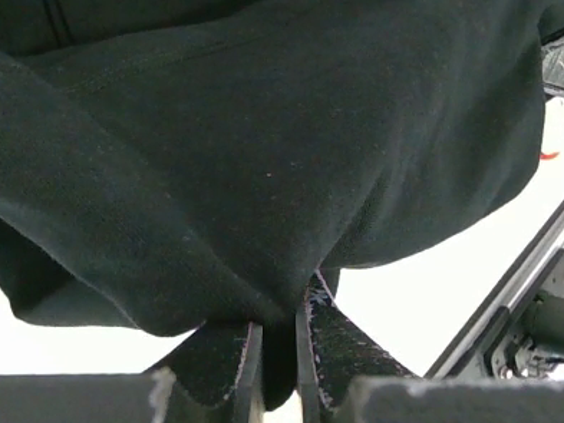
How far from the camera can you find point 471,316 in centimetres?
55.4

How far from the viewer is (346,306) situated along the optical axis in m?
0.417

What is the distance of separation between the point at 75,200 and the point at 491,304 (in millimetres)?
541

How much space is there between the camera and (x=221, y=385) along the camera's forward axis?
73mm

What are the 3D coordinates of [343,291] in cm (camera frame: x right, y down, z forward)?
(4.4, 5.8, 41.3)

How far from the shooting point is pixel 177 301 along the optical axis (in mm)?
110

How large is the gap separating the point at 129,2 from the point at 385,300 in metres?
0.290

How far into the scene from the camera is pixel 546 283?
636mm

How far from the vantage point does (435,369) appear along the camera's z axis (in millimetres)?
521

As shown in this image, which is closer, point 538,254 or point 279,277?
point 279,277

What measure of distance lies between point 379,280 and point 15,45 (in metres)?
0.300

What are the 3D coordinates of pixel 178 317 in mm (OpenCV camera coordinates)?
(-20, 21, 111)

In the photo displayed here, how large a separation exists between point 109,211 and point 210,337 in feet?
0.119

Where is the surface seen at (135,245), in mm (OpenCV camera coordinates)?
(-29, 7, 112)

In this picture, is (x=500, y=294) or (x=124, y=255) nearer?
(x=124, y=255)

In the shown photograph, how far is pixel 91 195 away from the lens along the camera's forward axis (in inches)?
4.57

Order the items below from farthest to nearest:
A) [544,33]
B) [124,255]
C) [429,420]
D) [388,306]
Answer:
[388,306] > [544,33] > [124,255] > [429,420]

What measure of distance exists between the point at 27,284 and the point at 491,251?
1.474 feet

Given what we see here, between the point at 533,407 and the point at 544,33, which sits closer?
the point at 533,407

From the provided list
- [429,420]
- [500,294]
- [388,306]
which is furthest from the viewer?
[500,294]

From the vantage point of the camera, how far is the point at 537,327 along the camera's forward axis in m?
0.602

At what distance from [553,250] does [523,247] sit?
0.245 feet

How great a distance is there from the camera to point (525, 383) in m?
0.035
